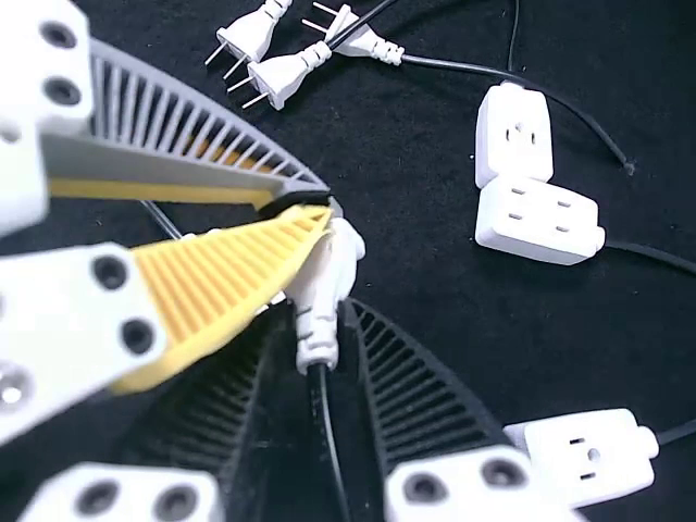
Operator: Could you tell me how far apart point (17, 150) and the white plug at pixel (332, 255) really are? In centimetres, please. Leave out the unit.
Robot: 7.7
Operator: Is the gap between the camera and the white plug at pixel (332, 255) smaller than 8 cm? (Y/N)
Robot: N
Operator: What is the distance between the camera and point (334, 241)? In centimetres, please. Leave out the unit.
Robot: 13.3
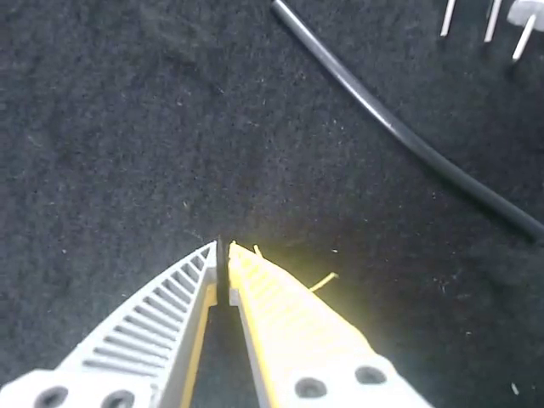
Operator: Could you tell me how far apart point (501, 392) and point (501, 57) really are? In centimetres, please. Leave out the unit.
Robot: 10.0
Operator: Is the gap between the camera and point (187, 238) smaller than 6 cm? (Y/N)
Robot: N
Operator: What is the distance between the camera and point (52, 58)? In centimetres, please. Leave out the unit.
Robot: 12.8
